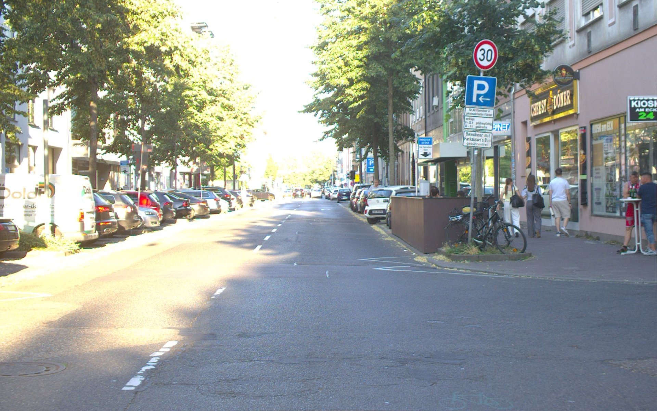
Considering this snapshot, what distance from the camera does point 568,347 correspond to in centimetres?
1136

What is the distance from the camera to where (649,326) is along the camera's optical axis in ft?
42.8

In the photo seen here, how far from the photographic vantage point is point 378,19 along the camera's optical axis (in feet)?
169

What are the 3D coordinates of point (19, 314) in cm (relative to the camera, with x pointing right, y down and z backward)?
(-379, 139, -1448)

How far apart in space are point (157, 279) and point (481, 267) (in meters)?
6.21

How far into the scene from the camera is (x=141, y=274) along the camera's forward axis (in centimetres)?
2159

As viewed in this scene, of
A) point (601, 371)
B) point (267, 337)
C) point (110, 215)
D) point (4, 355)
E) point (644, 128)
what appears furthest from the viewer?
point (110, 215)

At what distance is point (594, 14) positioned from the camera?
29814 mm

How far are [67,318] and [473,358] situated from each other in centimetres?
564

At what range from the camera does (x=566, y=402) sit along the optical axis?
8.55 m

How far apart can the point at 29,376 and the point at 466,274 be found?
41.0ft

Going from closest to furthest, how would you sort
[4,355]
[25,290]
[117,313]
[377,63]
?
[4,355] < [117,313] < [25,290] < [377,63]

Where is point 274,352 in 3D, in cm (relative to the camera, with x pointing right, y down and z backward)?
(-48, 140, -1087)

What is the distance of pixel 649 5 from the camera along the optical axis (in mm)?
24460

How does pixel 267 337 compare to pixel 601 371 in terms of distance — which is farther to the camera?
pixel 267 337

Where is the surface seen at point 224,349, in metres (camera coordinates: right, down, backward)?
(-0.98, 1.41, -11.21)

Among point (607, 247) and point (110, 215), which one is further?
point (110, 215)

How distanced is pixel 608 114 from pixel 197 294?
14.2m

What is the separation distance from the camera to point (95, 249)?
31.1 meters

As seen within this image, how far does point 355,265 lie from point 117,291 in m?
6.92

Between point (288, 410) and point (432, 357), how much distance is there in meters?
2.81

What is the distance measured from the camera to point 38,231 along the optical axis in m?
28.8

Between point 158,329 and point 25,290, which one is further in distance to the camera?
point 25,290
